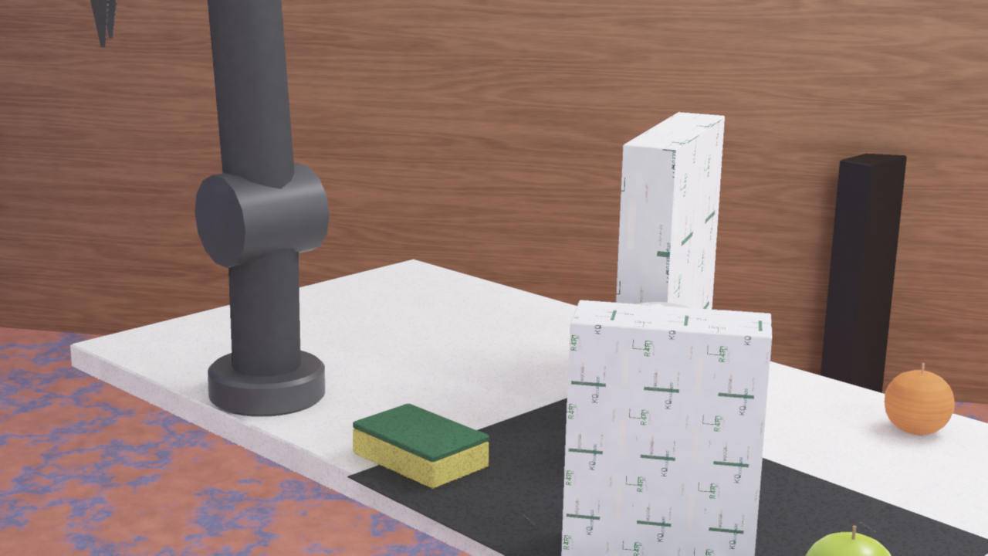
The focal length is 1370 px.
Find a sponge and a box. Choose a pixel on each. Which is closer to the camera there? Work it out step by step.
Sponge: at (421, 445), depth: about 122.9 cm
Box: at (664, 430), depth: about 103.8 cm
Depths: 103.8 < 122.9
Answer: box
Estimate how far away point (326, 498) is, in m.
3.184
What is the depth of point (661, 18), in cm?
371.5
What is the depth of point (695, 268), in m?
1.437
